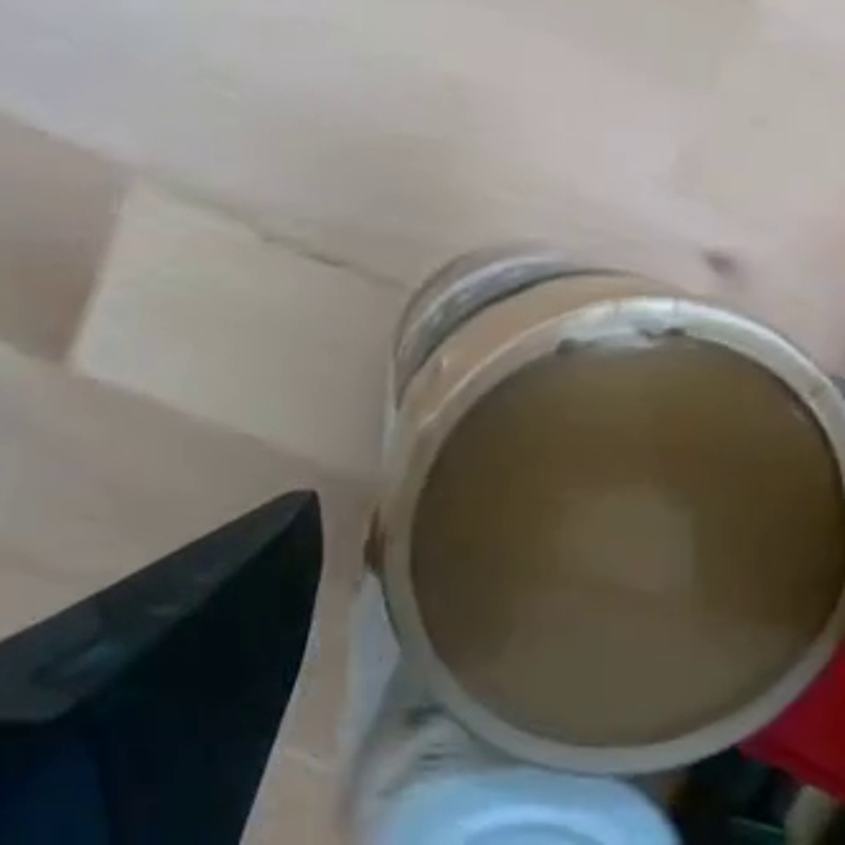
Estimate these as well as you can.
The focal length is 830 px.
Sweeping the white-capped jar at x=472, y=805 away from the round tan-lidded jar at x=629, y=540 means moving it which way in the image, right or left? left
Suppose the image is cut in two down the middle and only the right piece is saved. Is the round tan-lidded jar at x=629, y=540 in the saved piece? yes
Using screen coordinates where y increases downward, is the dy needed to move a cursor from the white-capped jar at x=472, y=805 to the round tan-lidded jar at x=629, y=540 positive or negative? negative
